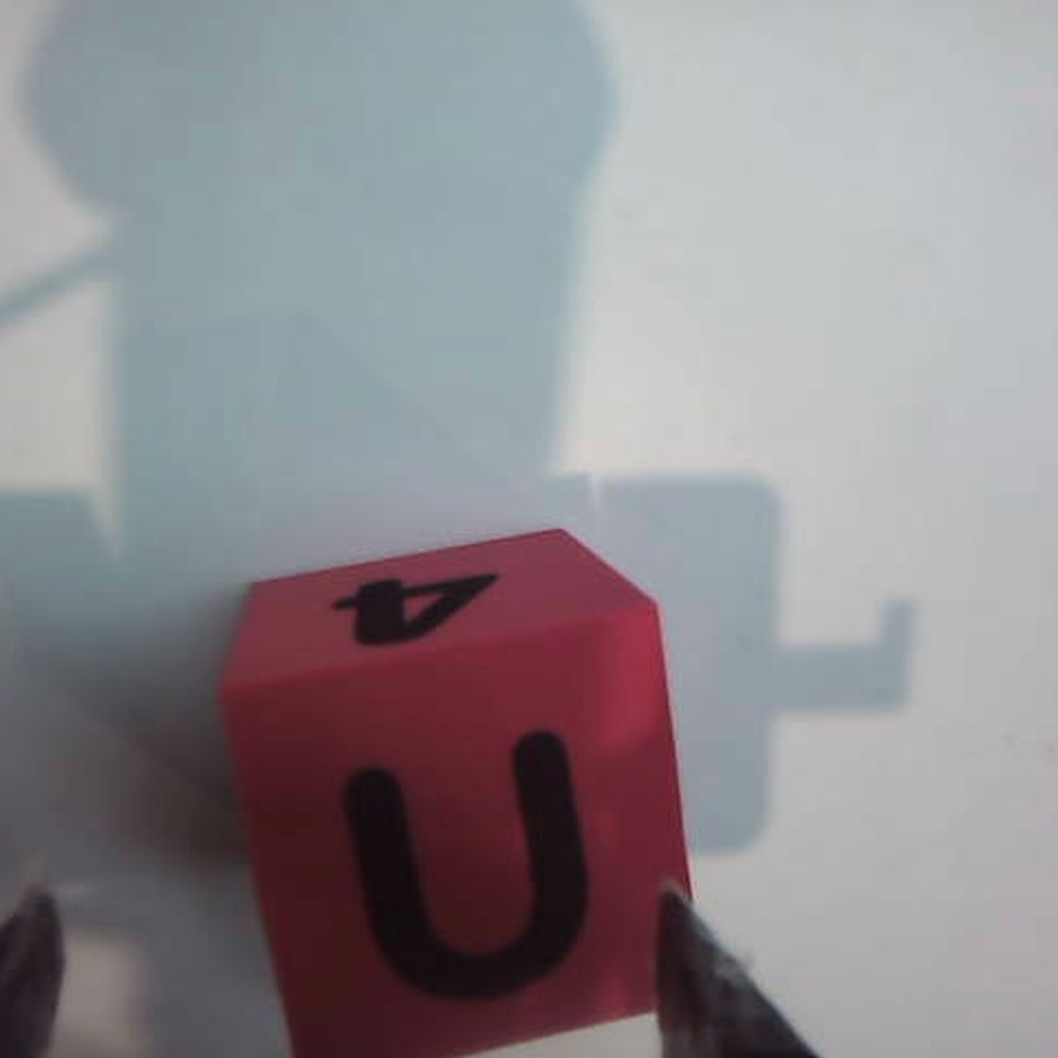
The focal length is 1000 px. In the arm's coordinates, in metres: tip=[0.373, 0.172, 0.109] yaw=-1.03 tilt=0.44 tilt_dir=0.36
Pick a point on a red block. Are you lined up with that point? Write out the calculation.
Red block: at (448, 721)
Where the gripper would land: (359, 829)
Offset right in the picture ≈ 0.010 m
Offset up in the picture ≈ 0.013 m
Picture right, in the arm's axes = (cos(yaw), sin(yaw)) = (cos(-1.03), sin(-1.03)) = (0.515, -0.857)
Picture up, in the arm's axes = (-sin(yaw), cos(yaw)) = (0.857, 0.515)
Move = offset right · picture right + offset up · picture up = 0.010 · (0.515, -0.857) + 0.013 · (0.857, 0.515) = (0.016, -0.002) m
New position = tip + move = (0.373, 0.172) + (0.016, -0.002) = (0.389, 0.170) m
Length of the move = √(0.016² + (-0.002)²) = 0.016 m
Lined up (within 0.02 m)? 0.016 < 0.02, so yes
